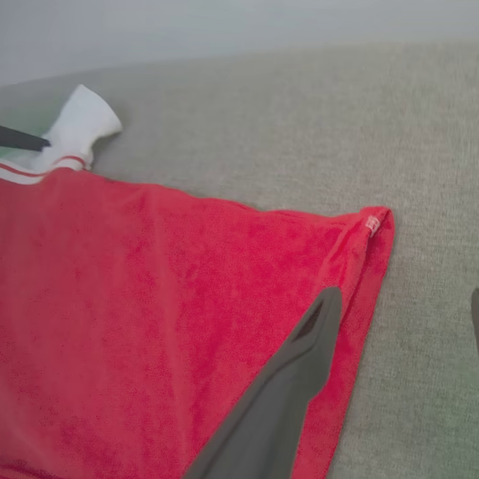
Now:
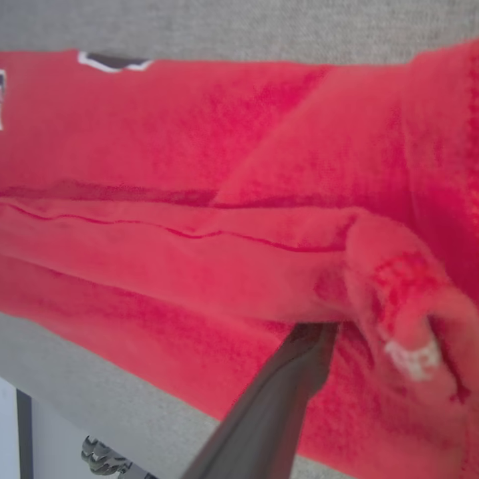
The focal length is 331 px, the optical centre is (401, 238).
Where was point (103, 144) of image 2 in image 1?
[59, 430]
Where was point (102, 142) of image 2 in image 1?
[59, 428]
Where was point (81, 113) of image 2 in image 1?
[49, 404]
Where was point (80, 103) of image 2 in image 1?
[50, 395]
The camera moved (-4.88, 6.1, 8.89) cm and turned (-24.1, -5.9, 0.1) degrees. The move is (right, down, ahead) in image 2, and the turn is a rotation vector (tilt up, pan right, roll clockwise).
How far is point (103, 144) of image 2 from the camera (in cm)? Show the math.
Same point in image 1: (59, 430)
Lens distortion: too large to triangulate
Depth by eye ≈ 12.7 cm
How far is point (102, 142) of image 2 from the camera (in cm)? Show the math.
Same point in image 1: (59, 428)
Lens distortion: too large to triangulate
Depth by eye ≈ 12.7 cm
